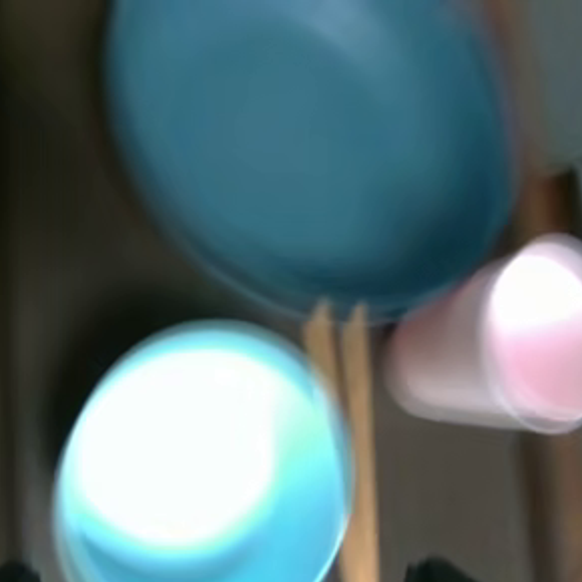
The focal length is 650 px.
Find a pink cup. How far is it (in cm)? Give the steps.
Location: (506, 354)
Edges: (468, 283), (562, 430)
Size in pixels = √((562 − 468)² + (430 − 283)²) = 174 px
Actual size ≈ 7.5 cm
Depth = focal length × actual size ÷ size in pixels = 650 × 7.5 ÷ 174 = 28.0 cm
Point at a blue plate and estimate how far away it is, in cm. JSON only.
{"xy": [310, 121], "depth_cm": 34.2}
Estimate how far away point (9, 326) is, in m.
0.275
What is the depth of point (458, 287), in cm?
29.7
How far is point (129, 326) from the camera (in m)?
0.296
